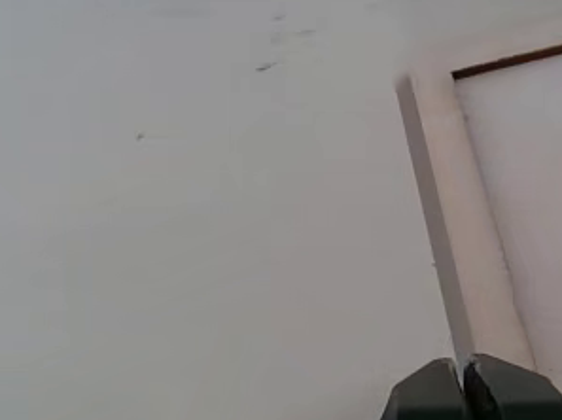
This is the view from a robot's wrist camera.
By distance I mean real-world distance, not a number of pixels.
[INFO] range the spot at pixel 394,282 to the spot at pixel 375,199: 1.9 cm
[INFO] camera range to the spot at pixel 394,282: 12.3 cm
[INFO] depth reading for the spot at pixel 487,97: 14.3 cm
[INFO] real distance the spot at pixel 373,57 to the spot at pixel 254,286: 5.9 cm
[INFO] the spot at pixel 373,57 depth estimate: 16.0 cm
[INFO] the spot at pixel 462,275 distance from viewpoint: 11.9 cm
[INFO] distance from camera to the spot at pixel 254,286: 13.1 cm
